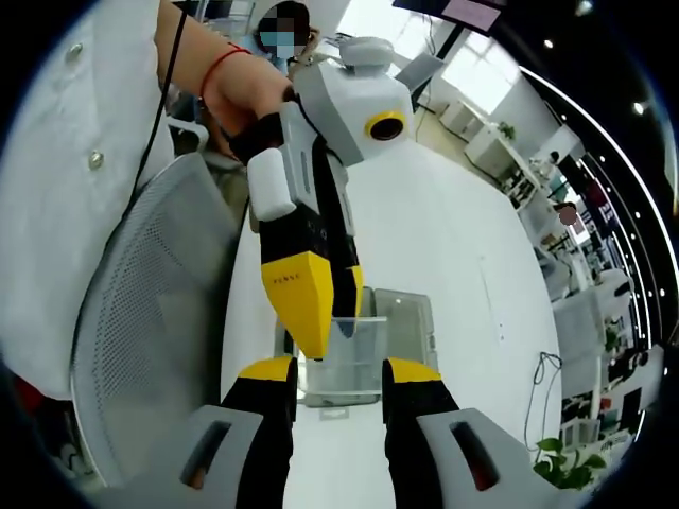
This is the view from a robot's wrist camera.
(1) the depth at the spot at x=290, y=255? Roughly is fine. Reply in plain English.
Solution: The camera is separated from the spot at x=290, y=255 by 4 inches.
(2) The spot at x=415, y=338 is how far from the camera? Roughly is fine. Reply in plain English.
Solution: Seen from the camera, the spot at x=415, y=338 lies at a depth of 13 inches.
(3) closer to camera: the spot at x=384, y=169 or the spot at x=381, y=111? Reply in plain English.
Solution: Between the spot at x=384, y=169 and the spot at x=381, y=111, the lens is nearest to the spot at x=381, y=111.
